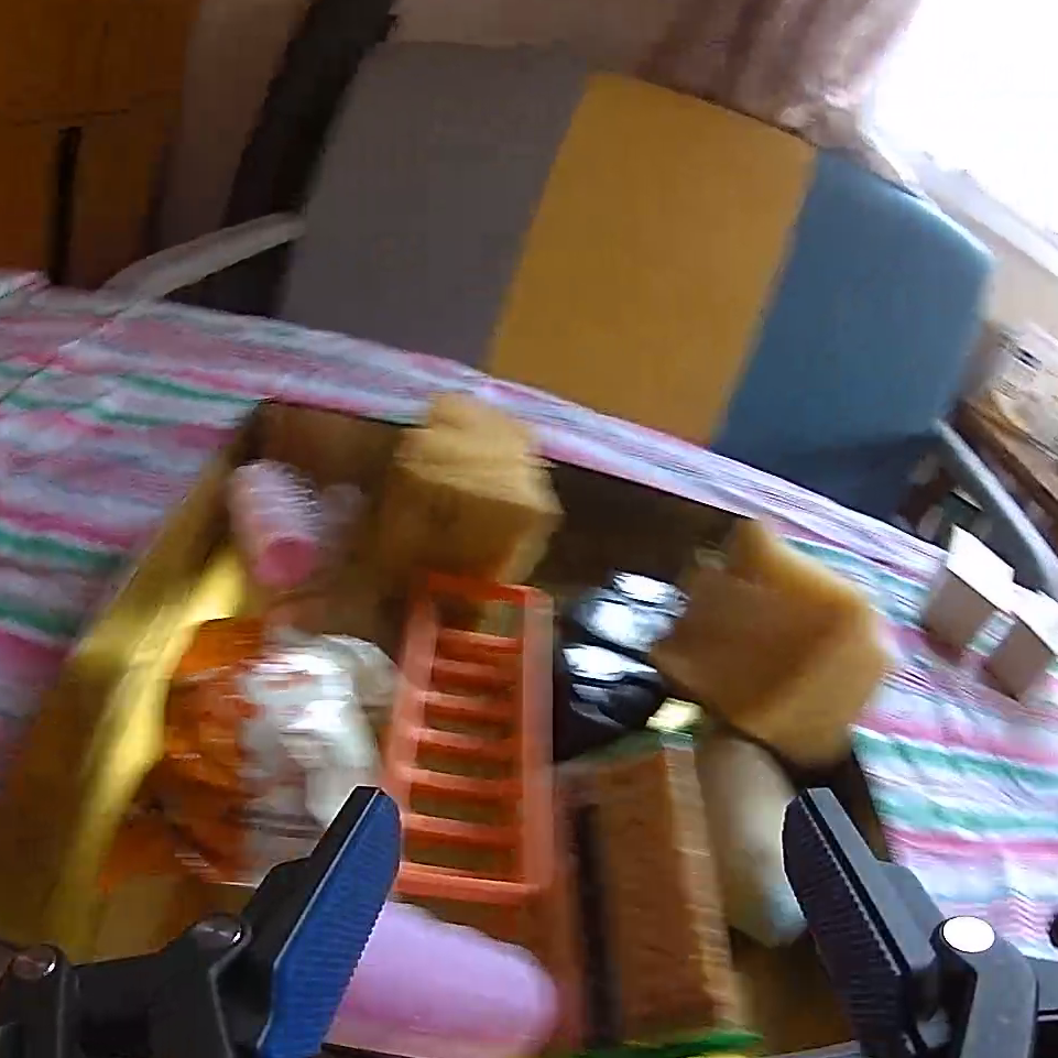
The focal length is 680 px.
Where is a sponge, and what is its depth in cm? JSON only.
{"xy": [778, 646], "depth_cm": 22.4}
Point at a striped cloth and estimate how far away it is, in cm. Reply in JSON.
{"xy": [44, 423], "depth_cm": 30.5}
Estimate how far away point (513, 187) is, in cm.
86.8
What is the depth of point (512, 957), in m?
0.143
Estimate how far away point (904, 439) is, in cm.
103.2
